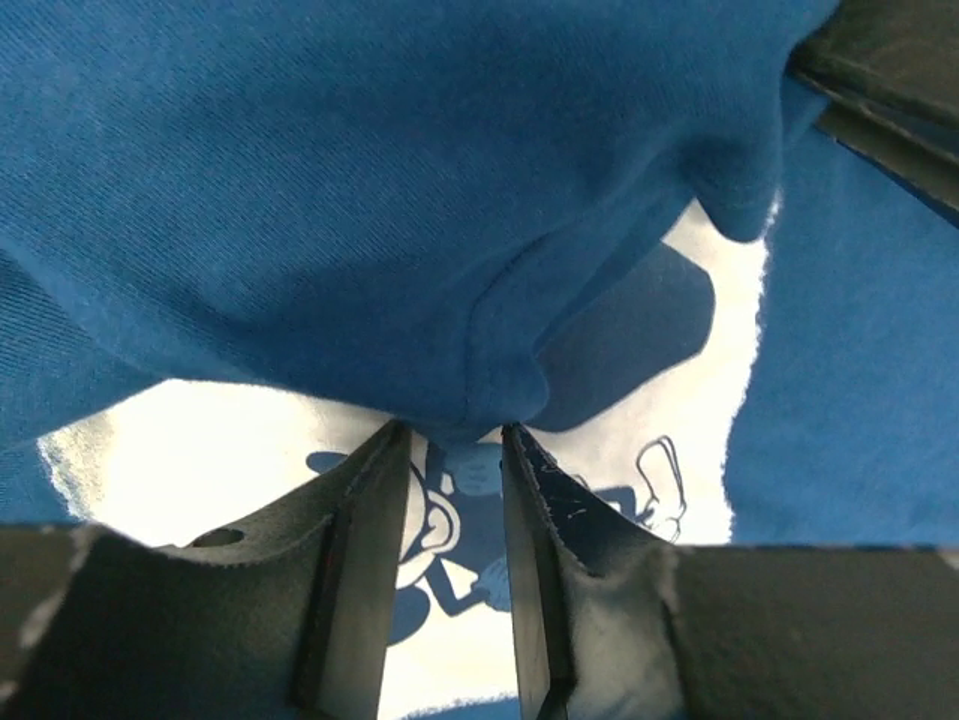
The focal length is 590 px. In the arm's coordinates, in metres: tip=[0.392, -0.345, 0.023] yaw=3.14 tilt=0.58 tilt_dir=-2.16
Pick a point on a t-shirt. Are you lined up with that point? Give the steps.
T-shirt: pixel (307, 224)
Spot straight below the gripper: (454, 433)
Gap right in the image ≈ -0.032 m
Gap up in the image ≈ 0.058 m
Image right, in the arm's axes = (cos(yaw), sin(yaw)) = (cos(3.14), sin(3.14)) = (-1.000, 0.002)
Image up, in the arm's axes = (-sin(yaw), cos(yaw)) = (-0.002, -1.000)
Move = gap right × image right + gap up × image up = -0.032 × (-1.000, 0.002) + 0.058 × (-0.002, -1.000) = (0.032, -0.058) m
Target = tip + move = (0.392, -0.345) + (0.032, -0.058) = (0.424, -0.403) m
Distance to move = √(0.032² + (-0.058)²) = 0.066 m
Lined up (within 0.02 m)? 0.066 ≥ 0.02, so no
